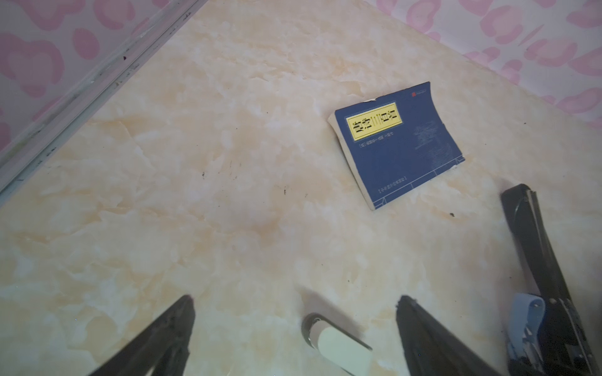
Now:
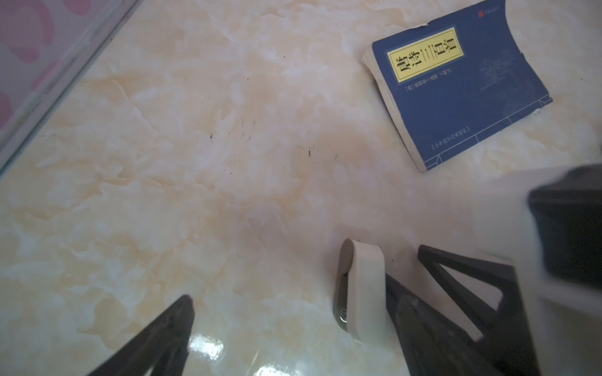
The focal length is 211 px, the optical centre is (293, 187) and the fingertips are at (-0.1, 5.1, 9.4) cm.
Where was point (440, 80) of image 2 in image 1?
[385, 140]
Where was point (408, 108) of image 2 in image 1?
[361, 160]
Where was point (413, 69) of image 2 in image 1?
[365, 131]
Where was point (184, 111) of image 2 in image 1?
[181, 152]
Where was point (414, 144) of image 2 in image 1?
[365, 188]
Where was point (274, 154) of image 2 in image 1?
[255, 191]
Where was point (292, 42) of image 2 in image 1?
[273, 101]
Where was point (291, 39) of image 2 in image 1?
[273, 99]
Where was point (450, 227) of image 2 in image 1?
[393, 254]
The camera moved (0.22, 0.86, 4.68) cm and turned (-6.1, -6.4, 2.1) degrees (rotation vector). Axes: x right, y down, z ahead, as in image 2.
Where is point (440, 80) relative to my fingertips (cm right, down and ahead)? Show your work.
Match in image 1: (385, 140)
Lens distortion: small, but non-square pixels can throw off triangulation
Estimated depth ~ 21.9 cm
Right of the camera ~ 15.4 cm
Down from the camera ~ -10.4 cm
From the fingertips = (right, down, depth) - fingertips = (15.4, -10.4, 21.9) - (-0.1, 5.1, 9.4) = (15.5, -15.5, 12.5) cm
If I closed now, would that point be between the fingertips? no
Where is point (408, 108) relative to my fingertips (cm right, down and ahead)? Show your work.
Match in image 1: (361, 160)
Lens distortion: small, but non-square pixels can throw off triangulation
Estimated depth ~ 20.8 cm
Right of the camera ~ 11.4 cm
Down from the camera ~ -7.3 cm
From the fingertips = (right, down, depth) - fingertips = (11.4, -7.3, 20.8) - (-0.1, 5.1, 9.4) = (11.5, -12.4, 11.4) cm
If I closed now, would that point be between the fingertips? no
